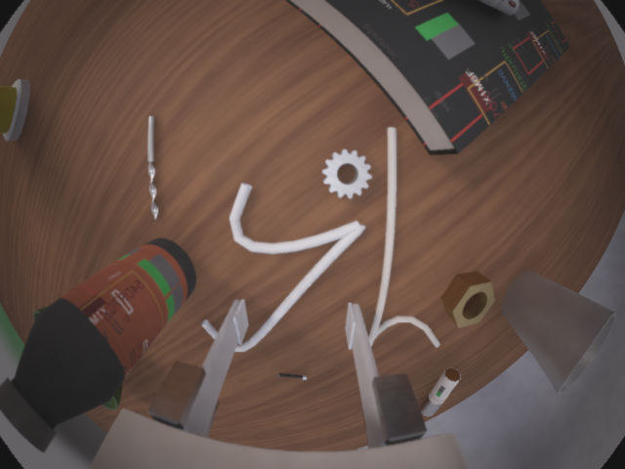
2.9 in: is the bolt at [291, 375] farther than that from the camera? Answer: Yes
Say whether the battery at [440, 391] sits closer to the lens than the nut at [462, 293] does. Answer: No
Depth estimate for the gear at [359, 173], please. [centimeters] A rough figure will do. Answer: The depth is 12 cm.
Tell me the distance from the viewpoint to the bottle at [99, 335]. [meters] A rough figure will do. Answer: About 0.06 m from the camera.
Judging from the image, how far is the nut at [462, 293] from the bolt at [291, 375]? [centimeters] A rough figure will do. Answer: Looks like 16 cm.
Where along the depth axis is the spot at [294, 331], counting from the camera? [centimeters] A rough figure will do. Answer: Close to 17 cm.
